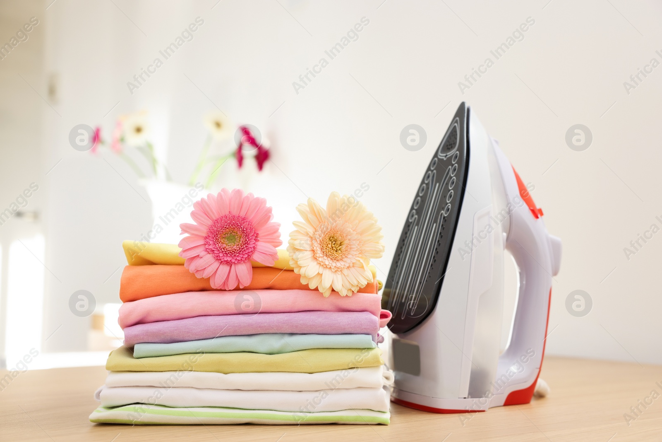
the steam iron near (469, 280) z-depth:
61.6 cm
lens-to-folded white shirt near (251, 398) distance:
55.7 cm
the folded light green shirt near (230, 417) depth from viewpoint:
54.7 cm
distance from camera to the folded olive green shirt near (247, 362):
55.8 cm
